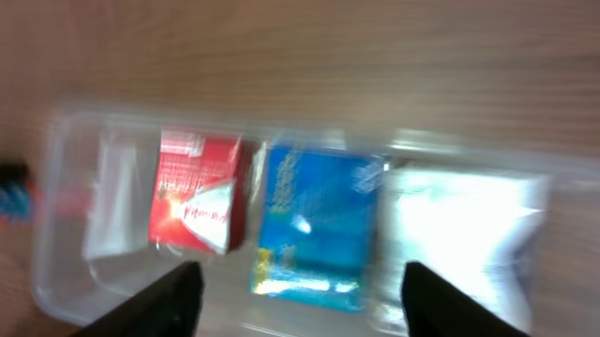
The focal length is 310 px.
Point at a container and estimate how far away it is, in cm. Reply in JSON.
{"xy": [98, 261], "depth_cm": 30.3}
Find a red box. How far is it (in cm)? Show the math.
Pixel: (201, 200)
Endpoints: (194, 248), (208, 136)
Span in the image = sqrt((208 - 194)^2 + (248 - 136)^2) = 113 px
Physical span ≈ 9.0 cm
Depth = focal length * physical span / span in the image = 310 * 9.0 / 113 = 24.7 cm
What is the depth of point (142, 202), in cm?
29.2
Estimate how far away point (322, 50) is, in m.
0.26
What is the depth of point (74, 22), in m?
0.31
